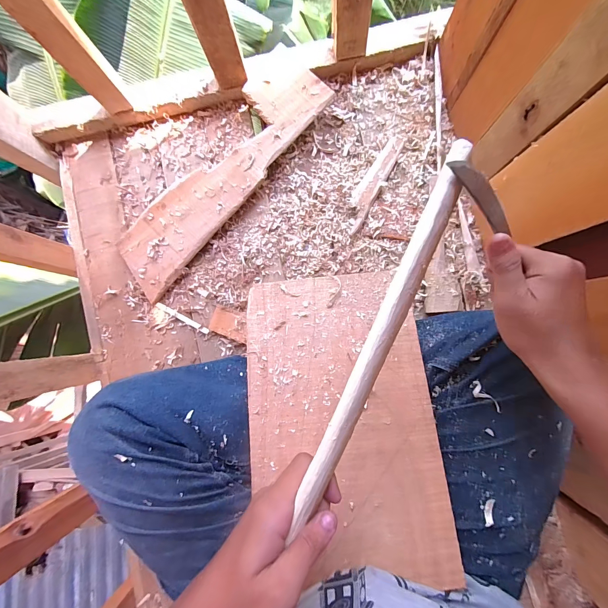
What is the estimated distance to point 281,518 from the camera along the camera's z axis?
0.694 ft

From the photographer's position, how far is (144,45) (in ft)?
3.61

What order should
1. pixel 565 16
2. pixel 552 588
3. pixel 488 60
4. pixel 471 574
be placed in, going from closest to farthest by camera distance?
pixel 565 16 → pixel 471 574 → pixel 488 60 → pixel 552 588

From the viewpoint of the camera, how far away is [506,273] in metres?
0.24

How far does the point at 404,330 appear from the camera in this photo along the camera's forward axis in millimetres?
373

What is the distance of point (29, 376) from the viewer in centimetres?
44.6

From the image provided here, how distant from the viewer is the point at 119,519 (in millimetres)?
318

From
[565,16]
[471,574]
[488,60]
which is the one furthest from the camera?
[488,60]

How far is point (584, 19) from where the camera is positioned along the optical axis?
0.28 m

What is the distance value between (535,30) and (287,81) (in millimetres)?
341

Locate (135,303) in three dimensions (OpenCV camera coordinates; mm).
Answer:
(-305, -1, 574)

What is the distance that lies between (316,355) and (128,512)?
24.4cm

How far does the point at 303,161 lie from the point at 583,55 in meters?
0.38

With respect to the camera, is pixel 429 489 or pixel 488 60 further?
pixel 488 60

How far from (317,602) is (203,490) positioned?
0.463 ft

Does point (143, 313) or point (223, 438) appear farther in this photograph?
point (143, 313)

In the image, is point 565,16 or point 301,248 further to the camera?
point 301,248

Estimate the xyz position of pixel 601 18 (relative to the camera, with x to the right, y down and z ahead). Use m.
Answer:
(0.251, -0.241, 0.268)

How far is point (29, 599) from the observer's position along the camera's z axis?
4.670ft

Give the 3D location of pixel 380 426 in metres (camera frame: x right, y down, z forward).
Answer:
(0.083, 0.133, 0.343)

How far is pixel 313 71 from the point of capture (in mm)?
534

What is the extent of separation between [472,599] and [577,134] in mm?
471

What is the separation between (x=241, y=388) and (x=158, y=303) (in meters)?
0.29
